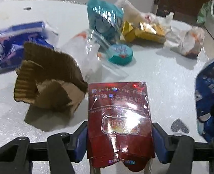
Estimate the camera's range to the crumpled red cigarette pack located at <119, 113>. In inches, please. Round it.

About 5 in.

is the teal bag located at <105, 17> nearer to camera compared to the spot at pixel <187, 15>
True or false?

True.

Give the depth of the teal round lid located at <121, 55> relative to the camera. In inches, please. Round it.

About 13 in.

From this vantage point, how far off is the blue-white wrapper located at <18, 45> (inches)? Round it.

About 12 in.

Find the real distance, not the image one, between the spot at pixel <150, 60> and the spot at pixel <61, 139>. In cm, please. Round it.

About 29 cm.

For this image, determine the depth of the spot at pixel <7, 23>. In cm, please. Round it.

About 44 cm.

